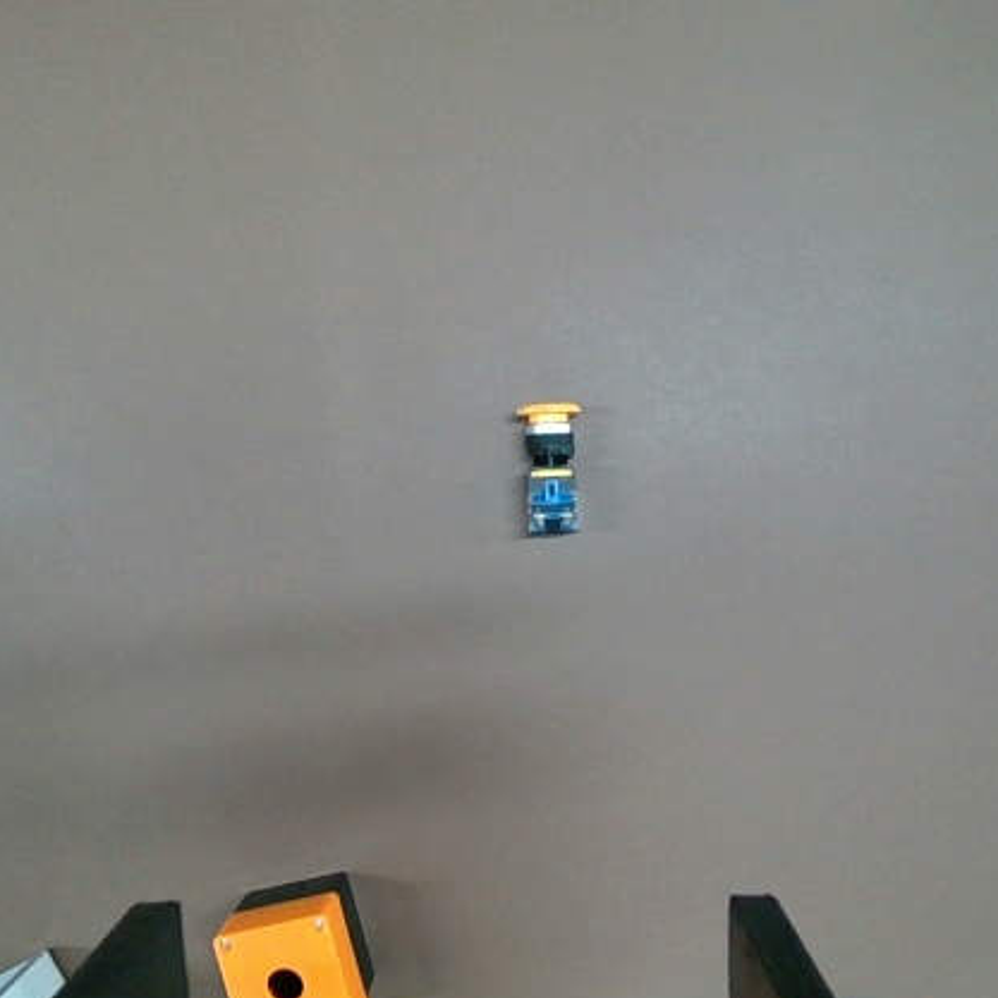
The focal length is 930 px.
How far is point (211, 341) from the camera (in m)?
0.578
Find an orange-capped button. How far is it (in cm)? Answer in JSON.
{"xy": [546, 470], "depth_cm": 54.9}
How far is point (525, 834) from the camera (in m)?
0.605
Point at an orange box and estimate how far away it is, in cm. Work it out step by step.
Pixel: (293, 963)
Edges: (224, 983), (365, 948)
Size in pixels = √((365 - 224)² + (983 - 948)²) = 145 px
True size ≈ 8.7 cm
Distance from the camera = focal length × true size / size in pixels = 930 × 8.7 / 145 = 55.8 cm
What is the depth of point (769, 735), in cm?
59.4
